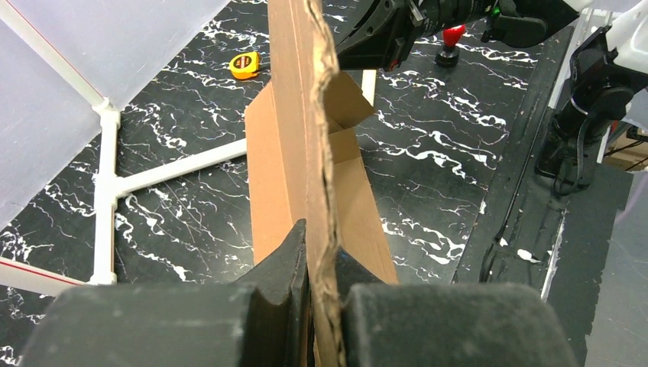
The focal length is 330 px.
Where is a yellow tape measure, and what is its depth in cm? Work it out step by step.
Pixel: (246, 68)
Edge pixels: (230, 70), (260, 62)
Apparent size = √((260 − 230)² + (70 − 62)²) = 31 px
True size ≈ 6.2 cm
Distance = focal length × true size ÷ apparent size = 330 × 6.2 ÷ 31 = 66.0 cm
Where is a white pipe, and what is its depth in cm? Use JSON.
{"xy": [43, 46], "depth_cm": 52.2}
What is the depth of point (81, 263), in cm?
52.5
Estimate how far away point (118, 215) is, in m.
0.558
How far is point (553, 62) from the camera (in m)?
0.584
